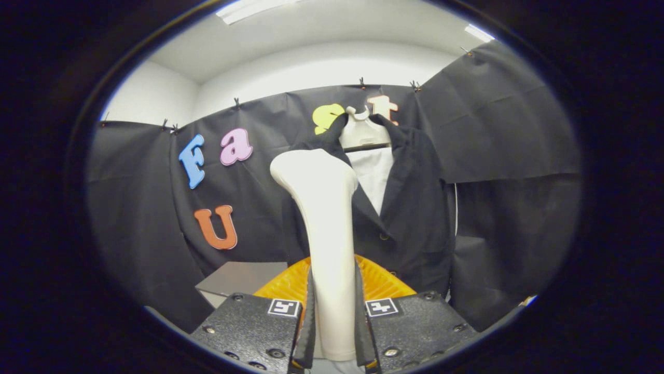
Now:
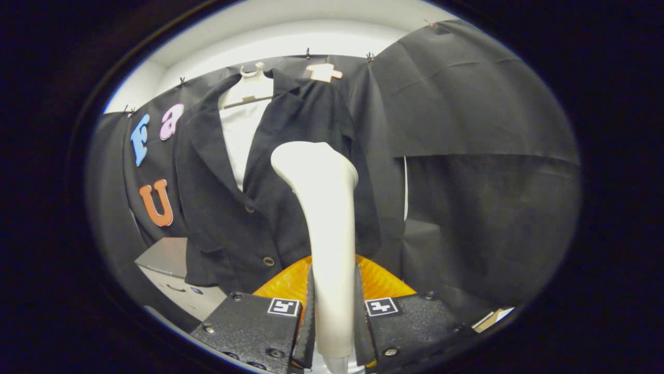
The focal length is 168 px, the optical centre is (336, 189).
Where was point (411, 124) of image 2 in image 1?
[462, 155]
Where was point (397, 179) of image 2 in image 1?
[451, 203]
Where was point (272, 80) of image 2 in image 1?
[383, 127]
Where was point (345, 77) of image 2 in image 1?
[400, 109]
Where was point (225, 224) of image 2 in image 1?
[364, 252]
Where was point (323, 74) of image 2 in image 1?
[382, 106]
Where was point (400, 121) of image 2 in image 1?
[452, 151]
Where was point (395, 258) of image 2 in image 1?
[446, 270]
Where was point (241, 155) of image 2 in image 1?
[377, 196]
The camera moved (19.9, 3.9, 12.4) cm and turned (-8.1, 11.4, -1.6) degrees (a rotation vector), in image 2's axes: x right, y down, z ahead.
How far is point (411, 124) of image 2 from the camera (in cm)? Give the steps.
In image 1: (462, 155)
Lens distortion: too large to triangulate
Estimated depth ≈ 65.4 cm
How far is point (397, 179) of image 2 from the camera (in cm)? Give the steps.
In image 1: (451, 203)
Lens distortion: too large to triangulate
Estimated depth ≈ 89.3 cm
